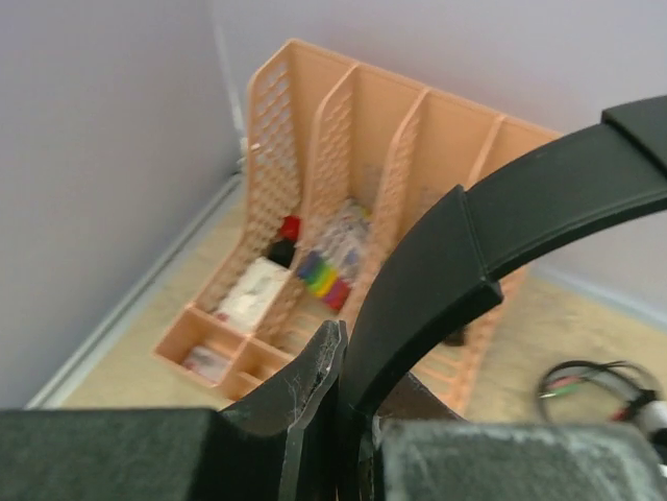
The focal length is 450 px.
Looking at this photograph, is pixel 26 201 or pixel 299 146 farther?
pixel 299 146

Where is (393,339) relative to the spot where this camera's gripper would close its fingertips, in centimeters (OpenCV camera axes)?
(0.2, -1.2, -7.8)

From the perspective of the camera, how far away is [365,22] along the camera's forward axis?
19.68 inches

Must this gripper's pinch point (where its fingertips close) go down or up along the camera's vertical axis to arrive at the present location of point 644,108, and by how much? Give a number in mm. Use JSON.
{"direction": "up", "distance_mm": 48}

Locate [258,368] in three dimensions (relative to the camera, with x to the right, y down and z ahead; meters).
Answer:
(-0.090, 0.145, 0.560)

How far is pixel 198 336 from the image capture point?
1.865 feet

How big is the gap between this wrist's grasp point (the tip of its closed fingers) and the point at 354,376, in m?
0.07

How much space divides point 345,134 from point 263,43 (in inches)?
7.22

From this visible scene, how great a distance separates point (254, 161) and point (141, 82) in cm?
16.7

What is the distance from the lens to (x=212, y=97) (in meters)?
0.68

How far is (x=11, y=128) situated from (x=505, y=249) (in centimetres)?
51.6

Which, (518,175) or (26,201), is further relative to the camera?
(26,201)

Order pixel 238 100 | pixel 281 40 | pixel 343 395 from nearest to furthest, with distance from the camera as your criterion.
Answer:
pixel 343 395 < pixel 281 40 < pixel 238 100

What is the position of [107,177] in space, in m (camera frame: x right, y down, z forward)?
(-0.270, -0.087, 0.568)

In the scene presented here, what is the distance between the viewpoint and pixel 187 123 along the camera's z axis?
65.0 cm

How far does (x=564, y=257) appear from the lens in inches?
24.17

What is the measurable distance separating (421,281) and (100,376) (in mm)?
605

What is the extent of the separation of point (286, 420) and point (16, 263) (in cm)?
54.7

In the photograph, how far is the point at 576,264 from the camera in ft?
2.01

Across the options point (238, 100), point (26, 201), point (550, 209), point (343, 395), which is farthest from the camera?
point (238, 100)

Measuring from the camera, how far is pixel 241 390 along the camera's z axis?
540 millimetres

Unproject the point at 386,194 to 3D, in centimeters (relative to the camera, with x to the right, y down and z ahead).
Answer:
(5.8, -6.0, 47.8)

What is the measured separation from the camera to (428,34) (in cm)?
47.2

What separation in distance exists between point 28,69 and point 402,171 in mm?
369

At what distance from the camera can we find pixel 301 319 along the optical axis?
23.86 inches

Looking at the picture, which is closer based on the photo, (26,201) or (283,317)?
(26,201)

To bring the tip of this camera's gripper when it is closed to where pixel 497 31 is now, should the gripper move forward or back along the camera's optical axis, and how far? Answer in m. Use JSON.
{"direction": "forward", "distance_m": 0.285}
